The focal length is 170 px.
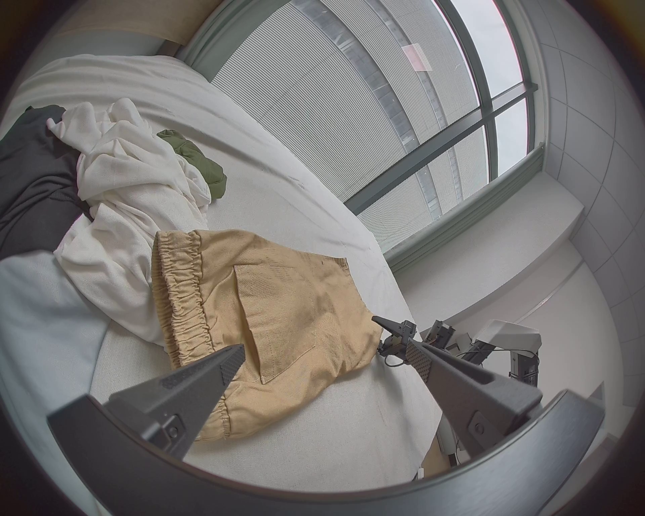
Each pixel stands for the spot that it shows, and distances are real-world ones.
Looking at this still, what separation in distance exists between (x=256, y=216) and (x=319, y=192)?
0.605 metres

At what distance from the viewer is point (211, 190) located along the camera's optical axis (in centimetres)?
22.6

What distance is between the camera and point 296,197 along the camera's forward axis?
542 mm

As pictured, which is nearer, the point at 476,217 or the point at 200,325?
the point at 200,325

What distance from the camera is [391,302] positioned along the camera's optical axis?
77.4cm

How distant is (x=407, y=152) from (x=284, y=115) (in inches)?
38.74

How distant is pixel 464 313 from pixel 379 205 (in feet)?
5.182

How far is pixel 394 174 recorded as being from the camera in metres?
1.260

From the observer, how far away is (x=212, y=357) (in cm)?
6.8

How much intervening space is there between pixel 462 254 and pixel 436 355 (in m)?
2.241

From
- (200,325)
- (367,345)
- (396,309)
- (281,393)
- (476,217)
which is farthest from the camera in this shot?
(476,217)

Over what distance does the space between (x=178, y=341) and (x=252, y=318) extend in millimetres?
78

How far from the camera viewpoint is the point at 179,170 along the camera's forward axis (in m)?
0.151

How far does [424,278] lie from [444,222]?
2.305 feet

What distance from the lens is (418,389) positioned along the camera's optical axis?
465 mm

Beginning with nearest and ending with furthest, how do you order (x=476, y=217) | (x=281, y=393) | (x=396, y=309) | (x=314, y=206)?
(x=281, y=393) → (x=314, y=206) → (x=396, y=309) → (x=476, y=217)

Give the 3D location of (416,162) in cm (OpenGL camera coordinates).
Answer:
(73.8, 75.3, -115.9)

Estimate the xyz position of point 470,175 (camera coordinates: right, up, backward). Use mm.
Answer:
(1479, 831, -1296)

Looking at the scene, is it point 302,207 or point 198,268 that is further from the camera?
point 302,207

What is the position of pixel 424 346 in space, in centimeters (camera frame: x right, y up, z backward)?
(5.6, -4.9, -8.1)

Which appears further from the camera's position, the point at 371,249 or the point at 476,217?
the point at 476,217

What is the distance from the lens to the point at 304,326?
0.778ft

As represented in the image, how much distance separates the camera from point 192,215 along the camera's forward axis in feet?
0.507
